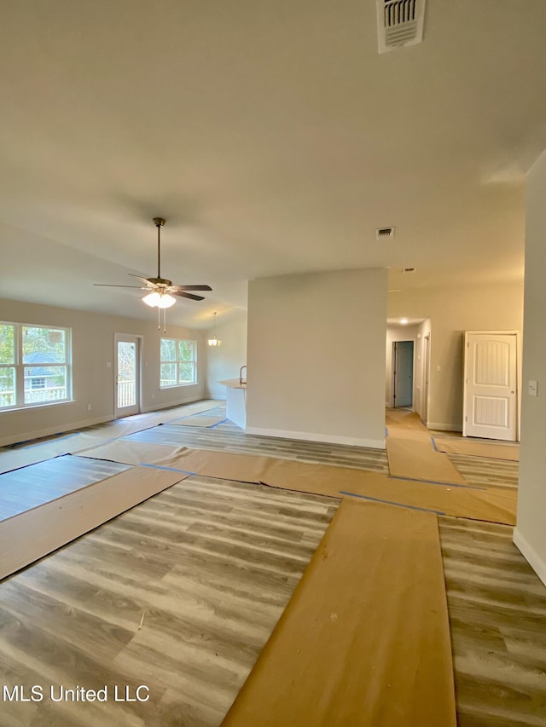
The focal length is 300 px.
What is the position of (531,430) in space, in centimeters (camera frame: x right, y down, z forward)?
(186, 48, 217)

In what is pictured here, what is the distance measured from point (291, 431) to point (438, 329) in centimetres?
357

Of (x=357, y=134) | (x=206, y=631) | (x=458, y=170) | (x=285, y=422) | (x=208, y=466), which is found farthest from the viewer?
(x=285, y=422)

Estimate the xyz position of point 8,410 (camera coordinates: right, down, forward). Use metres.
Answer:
(-4.35, 0.77, 4.97)

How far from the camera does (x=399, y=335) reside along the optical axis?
888 centimetres

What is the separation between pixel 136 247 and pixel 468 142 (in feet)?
11.7

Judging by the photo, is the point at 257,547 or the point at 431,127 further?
the point at 257,547

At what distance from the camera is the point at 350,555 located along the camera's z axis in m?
2.20

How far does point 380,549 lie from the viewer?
2.28m

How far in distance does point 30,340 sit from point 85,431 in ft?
6.30

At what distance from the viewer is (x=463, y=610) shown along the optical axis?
1742 millimetres

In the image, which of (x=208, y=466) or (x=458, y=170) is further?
(x=208, y=466)

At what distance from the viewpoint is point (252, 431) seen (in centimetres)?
553

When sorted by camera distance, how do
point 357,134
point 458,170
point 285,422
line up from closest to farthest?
point 357,134, point 458,170, point 285,422

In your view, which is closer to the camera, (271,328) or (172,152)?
(172,152)

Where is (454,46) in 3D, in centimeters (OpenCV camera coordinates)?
(81, -142, 135)

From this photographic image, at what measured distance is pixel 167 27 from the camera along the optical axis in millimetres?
1288

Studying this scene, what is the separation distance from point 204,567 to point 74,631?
0.75 m

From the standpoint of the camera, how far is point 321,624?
1.63 m

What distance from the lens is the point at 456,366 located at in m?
5.92

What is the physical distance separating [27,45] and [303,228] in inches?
94.6

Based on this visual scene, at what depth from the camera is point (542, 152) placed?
2035mm

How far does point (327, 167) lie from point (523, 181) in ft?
5.09
